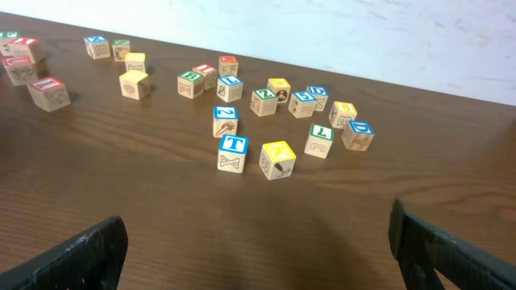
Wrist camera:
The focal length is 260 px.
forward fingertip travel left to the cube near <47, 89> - 246 mm
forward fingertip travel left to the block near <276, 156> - 181 mm
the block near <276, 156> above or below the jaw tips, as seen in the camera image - Above
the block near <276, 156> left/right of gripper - Right
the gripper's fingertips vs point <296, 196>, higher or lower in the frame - Lower
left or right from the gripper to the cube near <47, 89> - Left
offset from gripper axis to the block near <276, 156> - Right by 22 mm, down by 60 mm
